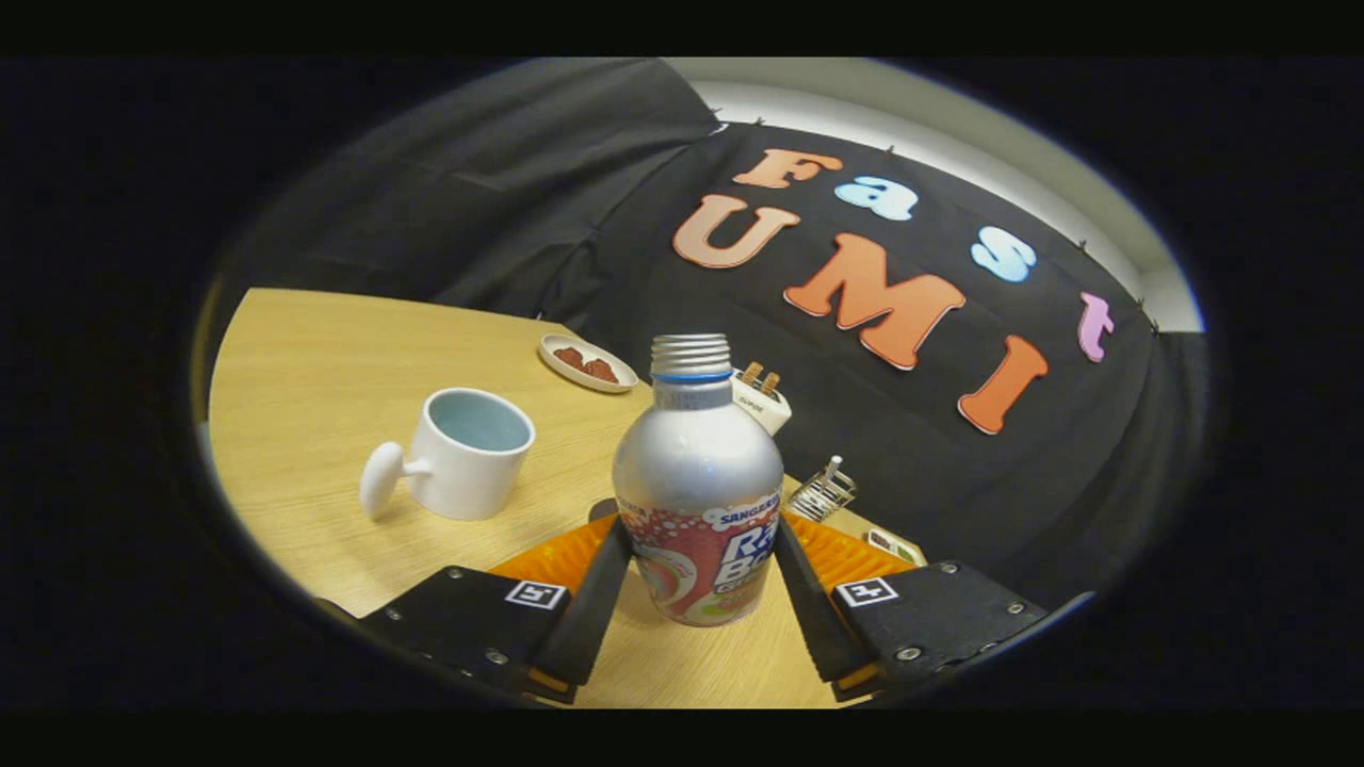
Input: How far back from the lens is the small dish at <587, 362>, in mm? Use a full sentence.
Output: From where the picture was taken, the small dish at <587, 362> is about 691 millimeters away.
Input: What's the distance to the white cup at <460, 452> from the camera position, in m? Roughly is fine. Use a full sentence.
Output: The camera sees the white cup at <460, 452> at a depth of 0.18 meters.
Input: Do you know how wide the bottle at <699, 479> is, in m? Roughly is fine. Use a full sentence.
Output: To fit around the bottle at <699, 479>, the fingers should spread 0.06 meters.
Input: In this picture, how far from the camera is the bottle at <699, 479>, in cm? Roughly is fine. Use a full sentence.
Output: The camera sees the bottle at <699, 479> at a depth of 10 centimeters.
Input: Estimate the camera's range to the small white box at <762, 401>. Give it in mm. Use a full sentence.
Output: From the viewpoint of this photo, the small white box at <762, 401> is 495 millimeters away.
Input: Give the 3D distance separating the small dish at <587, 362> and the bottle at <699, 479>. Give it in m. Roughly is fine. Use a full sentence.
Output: The direct distance between the small dish at <587, 362> and the bottle at <699, 479> works out to 0.64 meters.
